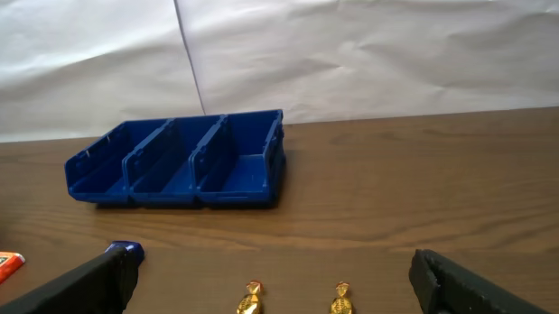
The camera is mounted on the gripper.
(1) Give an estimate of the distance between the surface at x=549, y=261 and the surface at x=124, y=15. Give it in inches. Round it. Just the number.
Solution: 28
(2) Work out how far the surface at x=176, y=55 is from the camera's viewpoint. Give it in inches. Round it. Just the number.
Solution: 23
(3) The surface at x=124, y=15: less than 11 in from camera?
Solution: No.
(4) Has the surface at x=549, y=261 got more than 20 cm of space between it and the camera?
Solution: Yes.
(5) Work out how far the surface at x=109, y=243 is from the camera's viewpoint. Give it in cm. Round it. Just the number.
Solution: 38
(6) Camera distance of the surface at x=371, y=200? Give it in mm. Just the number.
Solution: 380
